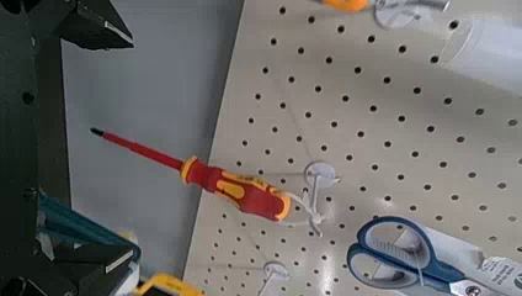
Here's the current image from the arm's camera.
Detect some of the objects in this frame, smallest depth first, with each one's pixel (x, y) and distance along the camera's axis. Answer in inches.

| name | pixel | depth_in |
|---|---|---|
| clear plastic cup | [488, 51] | 5.8 |
| blue handled scissors | [419, 267] | 8.5 |
| orange handled tool | [250, 195] | 8.8 |
| white pegboard | [406, 135] | 10.5 |
| white pegboard hook | [318, 175] | 11.9 |
| white pegboard hook | [273, 270] | 15.0 |

